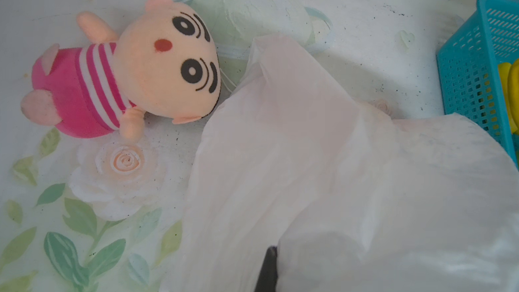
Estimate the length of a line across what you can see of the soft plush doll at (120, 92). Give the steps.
True size ~ 11.5 cm
Edge pixels: (106, 24), (131, 140)
Apparent size = sqrt((131 - 106)**2 + (140 - 24)**2) = 119 px
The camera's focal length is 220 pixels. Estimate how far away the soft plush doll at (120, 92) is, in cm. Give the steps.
Depth = focal length * true size / apparent size = 220 * 11.5 / 119 = 21.3 cm
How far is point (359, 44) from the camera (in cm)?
39.7
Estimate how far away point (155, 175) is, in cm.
26.6
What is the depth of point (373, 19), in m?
0.418
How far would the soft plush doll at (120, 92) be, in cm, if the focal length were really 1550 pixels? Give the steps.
Depth = focal length * true size / apparent size = 1550 * 11.5 / 119 = 149.8 cm
